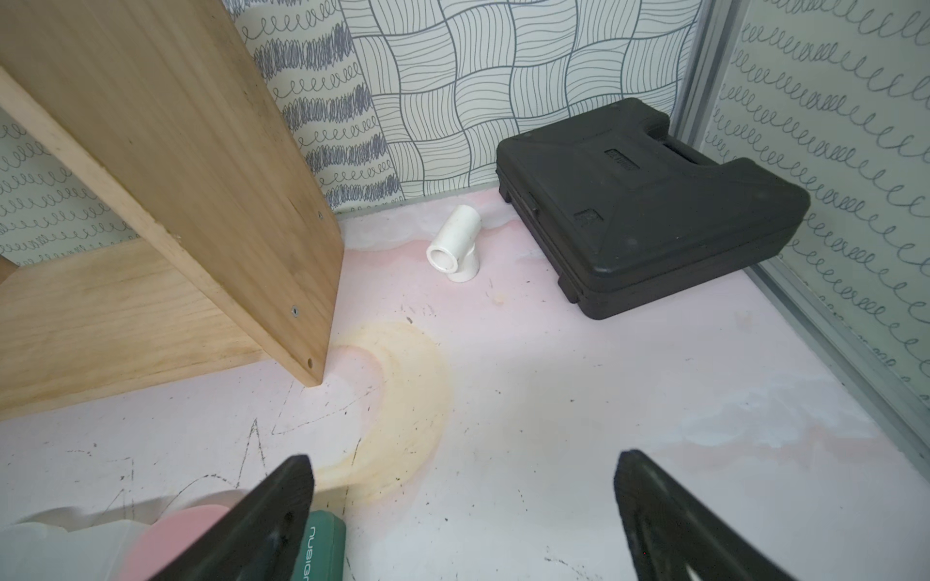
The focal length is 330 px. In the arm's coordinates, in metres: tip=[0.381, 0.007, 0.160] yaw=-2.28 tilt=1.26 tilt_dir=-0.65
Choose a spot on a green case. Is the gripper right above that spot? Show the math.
Green case: pixel (321, 555)
Where the gripper would land: (500, 556)
Offset right in the image ≈ -0.106 m
Offset up in the image ≈ -0.001 m
Image right, in the arm's axes = (cos(yaw), sin(yaw)) = (cos(-2.28), sin(-2.28)) = (-0.651, -0.759)
Image up, in the arm's axes = (-sin(yaw), cos(yaw)) = (0.759, -0.651)
Move = offset right · image right + offset up · image up = -0.106 · (-0.651, -0.759) + (-0.001) · (0.759, -0.651) = (0.068, 0.081) m
Goal = tip + move = (0.381, 0.007) + (0.068, 0.081) = (0.449, 0.088) m
Length of the move = √(0.068² + 0.081²) = 0.106 m
Lined up (within 0.02 m)? 0.106 ≥ 0.02, so no
